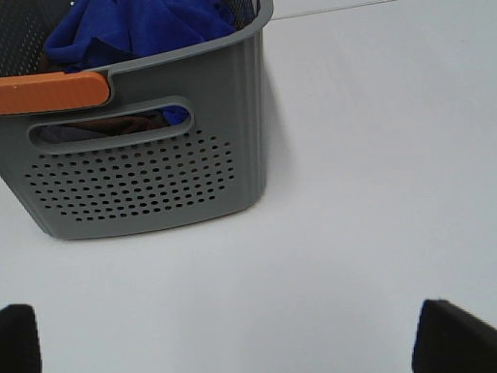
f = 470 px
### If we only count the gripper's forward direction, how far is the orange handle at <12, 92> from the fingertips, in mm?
219 millimetres from the fingertips.

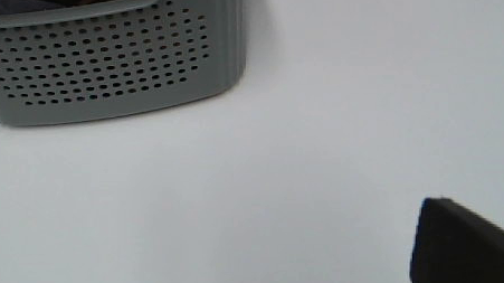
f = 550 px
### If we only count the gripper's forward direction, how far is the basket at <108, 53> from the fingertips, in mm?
280 millimetres from the fingertips.

